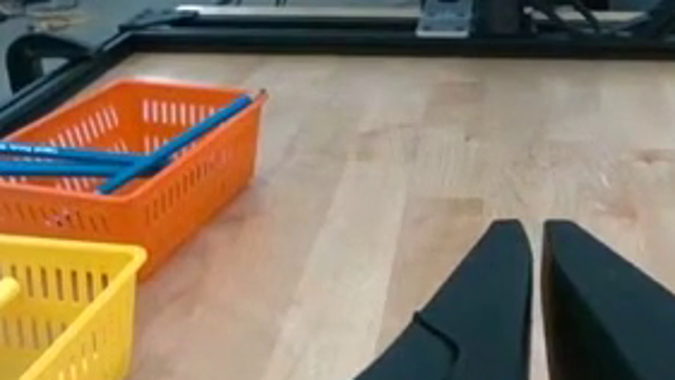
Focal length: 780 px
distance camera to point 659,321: 7.1 centimetres
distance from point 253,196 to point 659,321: 44.8 centimetres
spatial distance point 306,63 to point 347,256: 33.8 centimetres
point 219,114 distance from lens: 49.9 centimetres
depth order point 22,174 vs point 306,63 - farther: point 306,63
